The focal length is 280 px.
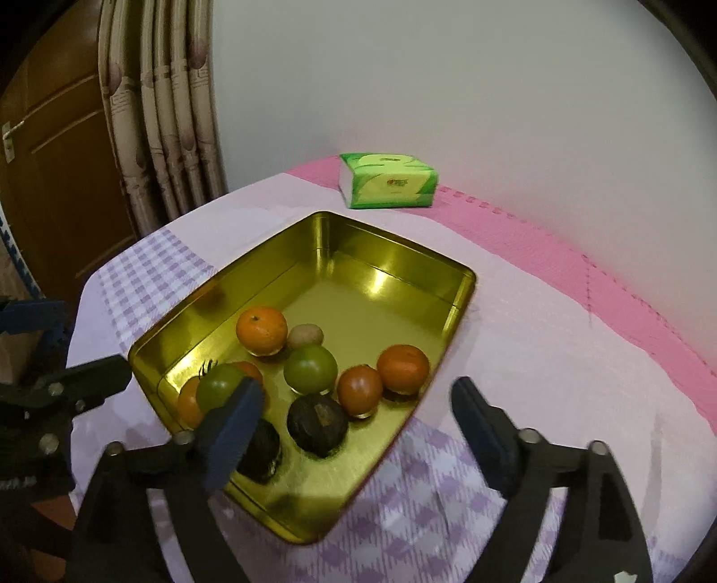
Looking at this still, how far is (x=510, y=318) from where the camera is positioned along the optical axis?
9.71 inches

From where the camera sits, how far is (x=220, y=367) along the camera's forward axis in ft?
0.453

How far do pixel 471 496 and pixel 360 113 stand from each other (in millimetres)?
625

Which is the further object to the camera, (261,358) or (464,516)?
(261,358)

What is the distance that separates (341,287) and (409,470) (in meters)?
0.170

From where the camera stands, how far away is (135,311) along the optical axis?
0.744 feet

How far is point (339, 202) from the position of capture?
390 mm

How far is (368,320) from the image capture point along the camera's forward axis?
235 millimetres

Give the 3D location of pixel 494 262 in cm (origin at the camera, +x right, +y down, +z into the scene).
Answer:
(17.0, -5.2, 30.8)

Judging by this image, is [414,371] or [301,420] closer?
[301,420]

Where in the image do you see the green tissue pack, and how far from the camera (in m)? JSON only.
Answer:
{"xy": [388, 180], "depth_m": 0.353}

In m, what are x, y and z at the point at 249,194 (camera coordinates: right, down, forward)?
(-0.179, -0.183, 0.408)

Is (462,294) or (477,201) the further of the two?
(477,201)

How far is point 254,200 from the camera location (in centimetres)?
39.1

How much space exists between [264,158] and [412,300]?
0.757 metres

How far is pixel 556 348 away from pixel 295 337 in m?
0.246

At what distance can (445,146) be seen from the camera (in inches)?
16.42

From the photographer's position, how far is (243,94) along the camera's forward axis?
0.629 meters
